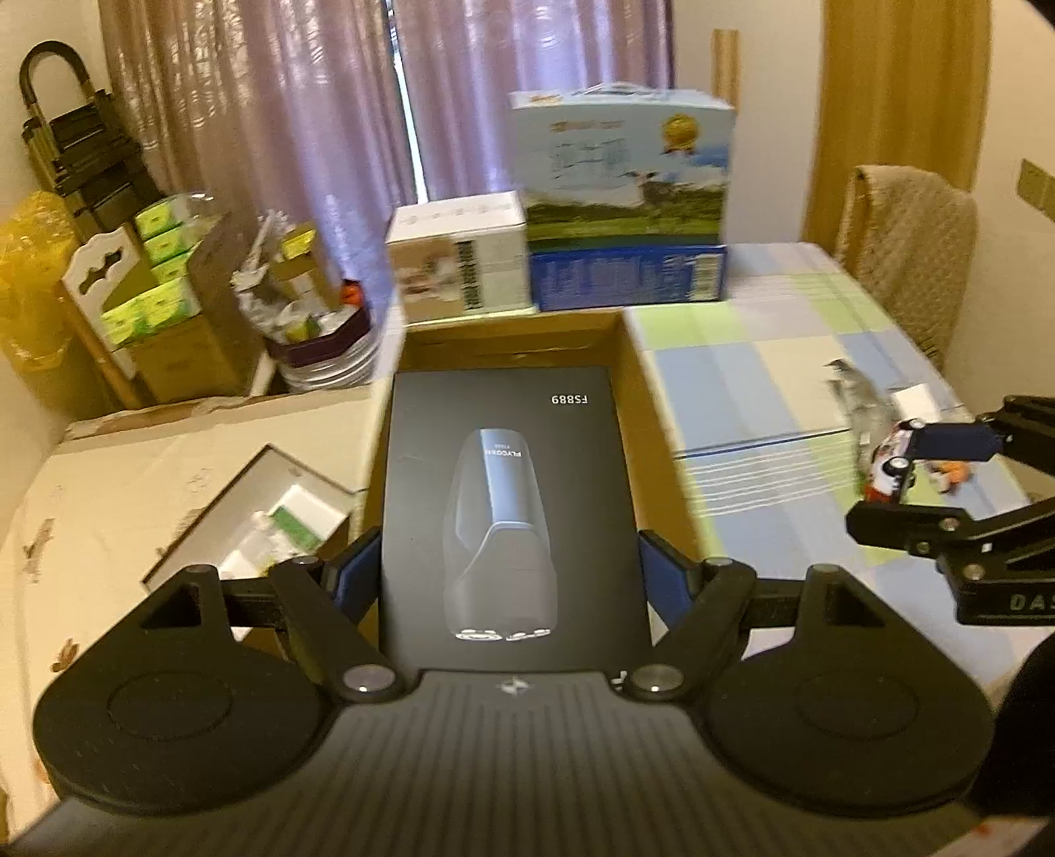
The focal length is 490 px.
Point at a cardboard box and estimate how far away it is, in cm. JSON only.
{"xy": [455, 254], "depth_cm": 61.8}
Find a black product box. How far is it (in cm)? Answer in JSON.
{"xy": [511, 566], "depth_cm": 13.2}
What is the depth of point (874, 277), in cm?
75.8
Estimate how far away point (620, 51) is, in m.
1.162
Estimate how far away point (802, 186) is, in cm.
74.9
